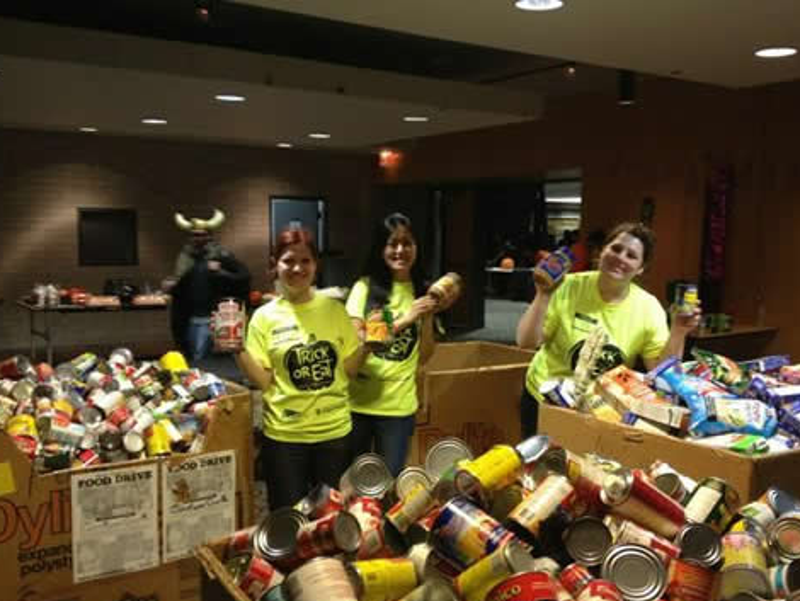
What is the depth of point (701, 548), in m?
1.185
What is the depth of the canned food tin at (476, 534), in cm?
111.4
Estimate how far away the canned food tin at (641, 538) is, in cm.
122.7
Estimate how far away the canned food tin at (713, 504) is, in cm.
138.8
